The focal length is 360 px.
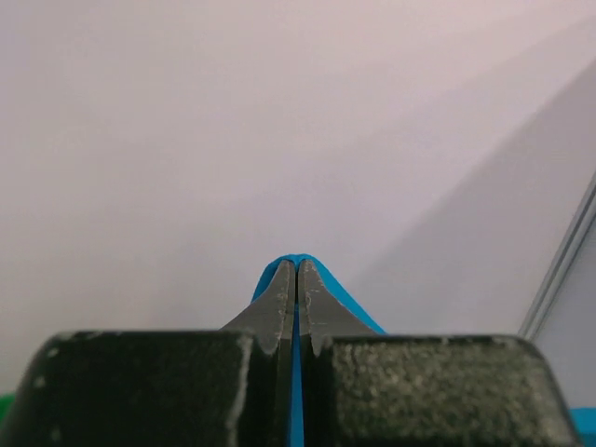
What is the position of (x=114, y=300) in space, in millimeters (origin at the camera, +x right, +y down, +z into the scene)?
(-335, 137, 647)

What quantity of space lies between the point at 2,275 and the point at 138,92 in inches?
14.88

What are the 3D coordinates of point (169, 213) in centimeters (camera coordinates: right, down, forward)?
(-21.7, -1.8, 60.2)

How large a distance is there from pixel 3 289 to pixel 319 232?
21.44 inches

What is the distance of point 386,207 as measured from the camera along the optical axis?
68.5cm

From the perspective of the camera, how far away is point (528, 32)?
59.7 cm

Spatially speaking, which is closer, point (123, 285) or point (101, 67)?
point (101, 67)

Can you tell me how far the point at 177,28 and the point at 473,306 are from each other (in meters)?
0.826

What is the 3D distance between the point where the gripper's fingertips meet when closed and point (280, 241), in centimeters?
52.0

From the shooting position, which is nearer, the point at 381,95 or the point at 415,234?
the point at 381,95

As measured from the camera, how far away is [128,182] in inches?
22.33

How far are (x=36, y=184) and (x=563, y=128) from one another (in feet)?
3.043

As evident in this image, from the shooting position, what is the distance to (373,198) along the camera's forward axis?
26.46 inches

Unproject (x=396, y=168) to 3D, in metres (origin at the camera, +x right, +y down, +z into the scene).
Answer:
(0.174, -0.102, 0.654)

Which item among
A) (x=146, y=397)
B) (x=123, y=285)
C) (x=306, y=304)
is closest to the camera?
(x=146, y=397)

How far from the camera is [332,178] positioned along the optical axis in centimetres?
63.7

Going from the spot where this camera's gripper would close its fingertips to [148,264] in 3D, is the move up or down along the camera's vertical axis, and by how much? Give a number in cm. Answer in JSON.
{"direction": "down", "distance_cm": 5.1}

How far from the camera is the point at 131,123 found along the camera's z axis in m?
0.534

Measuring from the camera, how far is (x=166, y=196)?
0.590 meters

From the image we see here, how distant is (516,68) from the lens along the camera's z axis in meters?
0.620

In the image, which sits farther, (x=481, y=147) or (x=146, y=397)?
(x=481, y=147)

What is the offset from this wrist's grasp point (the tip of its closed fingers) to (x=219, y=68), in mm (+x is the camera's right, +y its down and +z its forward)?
(-117, -246, 379)

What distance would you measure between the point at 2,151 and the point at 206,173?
0.931 feet

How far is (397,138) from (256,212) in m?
0.278

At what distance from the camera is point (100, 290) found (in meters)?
0.633

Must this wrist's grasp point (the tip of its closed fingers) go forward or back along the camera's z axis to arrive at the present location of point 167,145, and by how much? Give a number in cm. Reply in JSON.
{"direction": "forward", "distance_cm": 40.8}

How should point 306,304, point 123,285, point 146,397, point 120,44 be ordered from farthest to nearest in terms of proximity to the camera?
point 123,285
point 120,44
point 306,304
point 146,397
